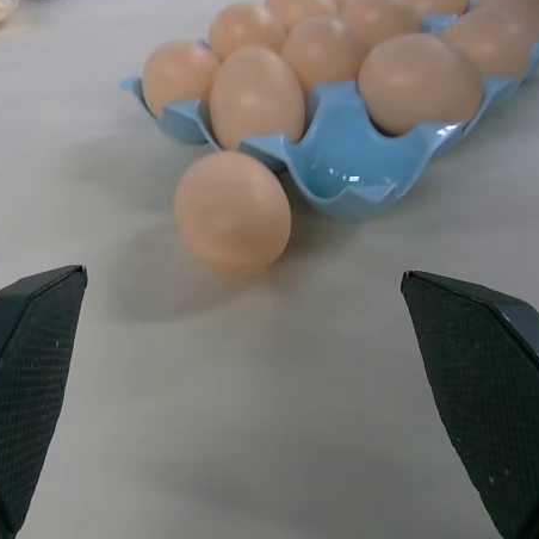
Give me the range from the camera to the loose egg. In centimetres, please. A rough figure will do. Number only.
15
What's the minimum gripper opening that fits around the loose egg (centimetres)? A rough figure will do. Number only.
4
